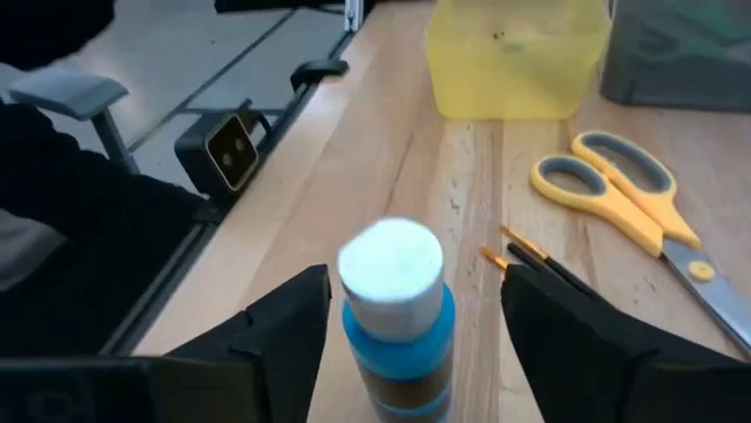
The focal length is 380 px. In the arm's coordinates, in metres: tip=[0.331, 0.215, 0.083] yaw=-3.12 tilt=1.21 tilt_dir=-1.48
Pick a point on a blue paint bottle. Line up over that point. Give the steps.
Blue paint bottle: pixel (391, 317)
Spot straight below the gripper: (415, 279)
Error right in the picture ≈ -0.005 m
Error up in the picture ≈ -0.017 m
Picture right, in the arm's axes = (cos(yaw), sin(yaw)) = (cos(-3.12), sin(-3.12)) = (-1.000, -0.022)
Picture up, in the arm's axes = (-sin(yaw), cos(yaw)) = (0.022, -1.000)
Move = error right × picture right + error up × picture up = -0.005 × (-1.000, -0.022) + (-0.017) × (0.022, -1.000) = (0.005, 0.017) m
Target = tip + move = (0.331, 0.215) + (0.005, 0.017) = (0.336, 0.232) m
Distance to move = √(0.005² + 0.017²) = 0.018 m
Lined up already (within 0.02 m)? 0.018 < 0.02, so yes
